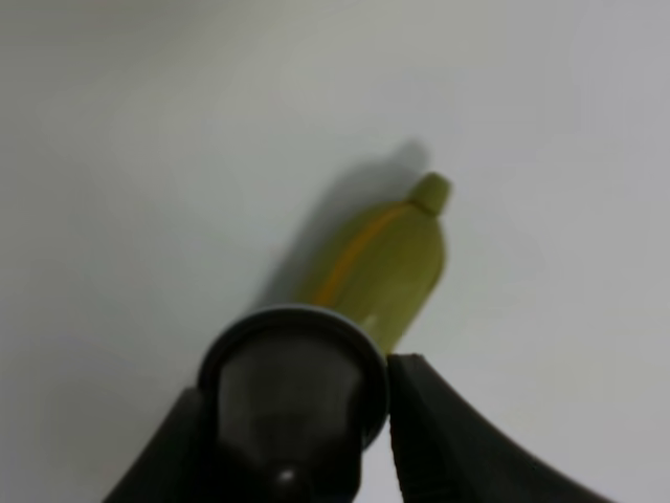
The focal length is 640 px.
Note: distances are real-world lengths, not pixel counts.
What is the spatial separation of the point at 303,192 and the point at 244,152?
32mm

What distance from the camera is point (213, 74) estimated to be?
281 millimetres

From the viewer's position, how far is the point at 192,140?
285mm

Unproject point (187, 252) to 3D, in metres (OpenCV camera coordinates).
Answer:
(-0.068, 0.000, 0.290)

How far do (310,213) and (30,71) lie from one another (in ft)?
0.436

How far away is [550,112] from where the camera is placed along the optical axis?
0.295 m

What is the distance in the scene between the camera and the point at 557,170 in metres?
0.298

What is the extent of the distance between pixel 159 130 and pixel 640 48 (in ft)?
0.722

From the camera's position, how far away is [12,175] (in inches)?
10.96

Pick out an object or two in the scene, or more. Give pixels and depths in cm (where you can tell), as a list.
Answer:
- cob [387, 263]: 26.1 cm
- capsule [293, 388]

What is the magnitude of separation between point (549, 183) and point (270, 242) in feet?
0.433

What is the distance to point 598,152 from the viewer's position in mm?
298

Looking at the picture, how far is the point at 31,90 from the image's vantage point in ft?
0.900

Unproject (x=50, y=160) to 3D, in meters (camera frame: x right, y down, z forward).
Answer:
(-0.124, -0.040, 0.279)

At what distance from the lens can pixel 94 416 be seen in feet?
0.970
